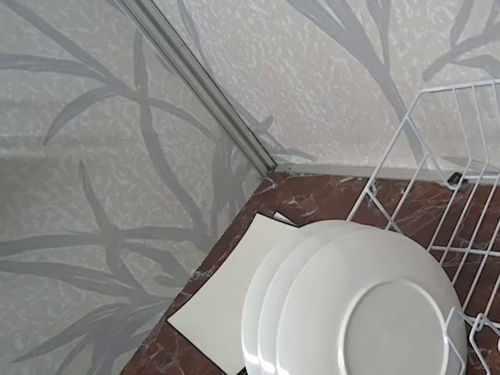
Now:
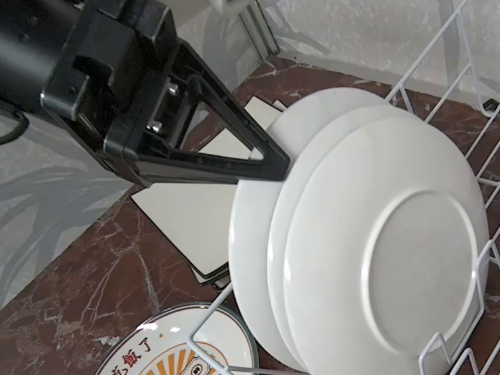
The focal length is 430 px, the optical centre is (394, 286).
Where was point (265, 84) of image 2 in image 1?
[267, 198]
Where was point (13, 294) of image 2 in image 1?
out of view
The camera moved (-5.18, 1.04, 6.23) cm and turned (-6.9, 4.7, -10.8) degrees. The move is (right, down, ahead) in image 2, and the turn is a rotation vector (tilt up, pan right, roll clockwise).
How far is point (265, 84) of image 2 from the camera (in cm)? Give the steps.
In image 1: (267, 198)
Lens distortion: small, but non-square pixels can throw off triangulation
Depth ≈ 70.5 cm
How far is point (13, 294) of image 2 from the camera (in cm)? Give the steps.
In image 1: out of view, so can't triangulate
Depth ≈ 63.7 cm
